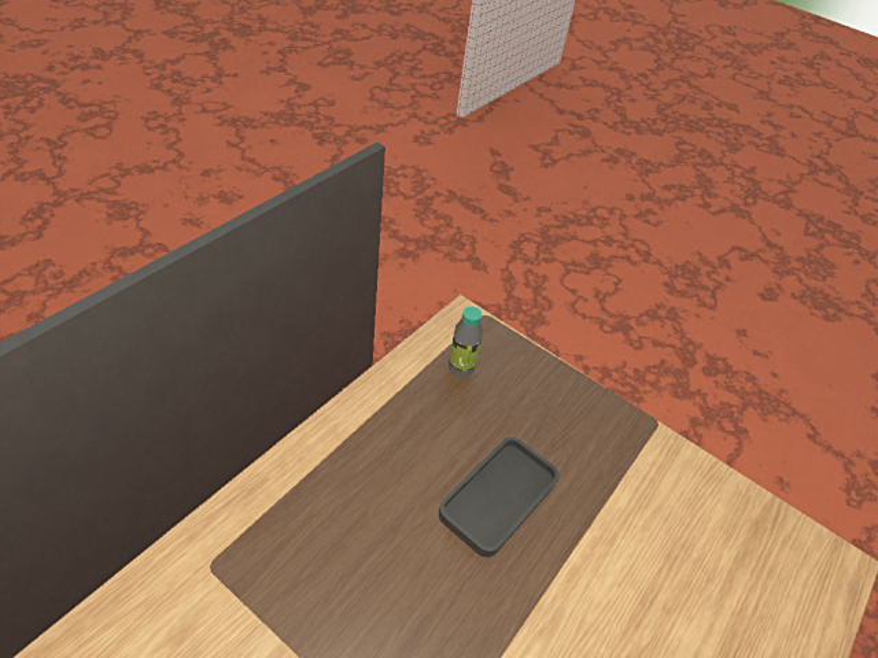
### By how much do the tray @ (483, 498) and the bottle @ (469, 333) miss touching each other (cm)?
14 cm

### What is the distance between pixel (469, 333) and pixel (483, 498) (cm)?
25 cm

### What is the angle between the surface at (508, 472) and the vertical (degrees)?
90°

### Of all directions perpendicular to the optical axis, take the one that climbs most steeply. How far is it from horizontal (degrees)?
43°

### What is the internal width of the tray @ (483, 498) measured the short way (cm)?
9 cm

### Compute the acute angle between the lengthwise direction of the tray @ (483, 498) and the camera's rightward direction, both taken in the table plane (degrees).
49°

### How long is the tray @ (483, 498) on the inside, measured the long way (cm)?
16 cm

